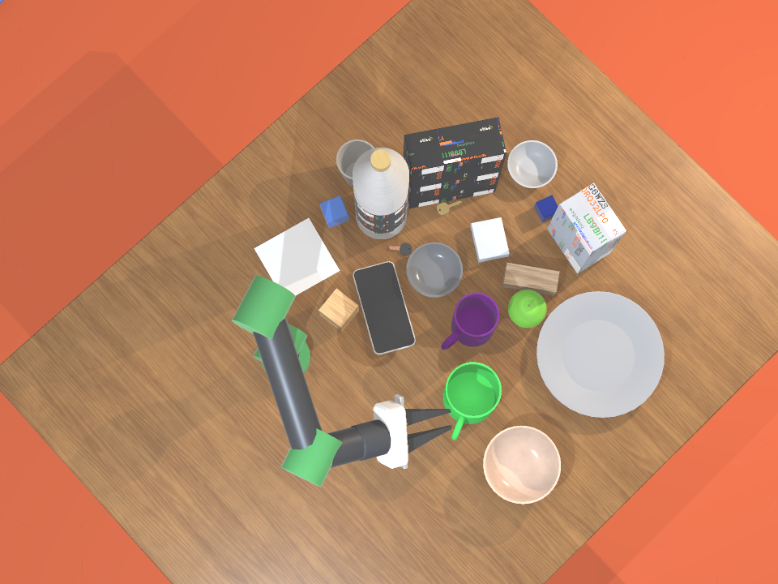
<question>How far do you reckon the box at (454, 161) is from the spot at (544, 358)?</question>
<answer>38 cm</answer>
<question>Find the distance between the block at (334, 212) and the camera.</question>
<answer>217 cm</answer>
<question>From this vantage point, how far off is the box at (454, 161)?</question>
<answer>200 cm</answer>
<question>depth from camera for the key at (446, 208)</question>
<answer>221 cm</answer>
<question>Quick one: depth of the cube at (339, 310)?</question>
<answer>212 cm</answer>
